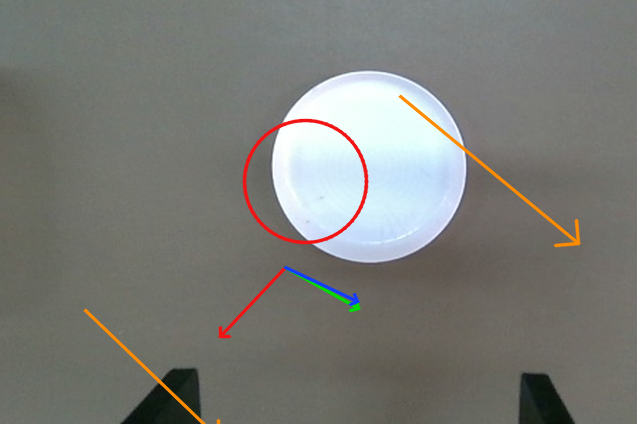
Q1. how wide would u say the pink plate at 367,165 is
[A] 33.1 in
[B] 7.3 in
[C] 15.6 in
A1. [B] 7.3 in

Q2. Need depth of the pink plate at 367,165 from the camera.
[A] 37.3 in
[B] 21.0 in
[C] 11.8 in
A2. [B] 21.0 in

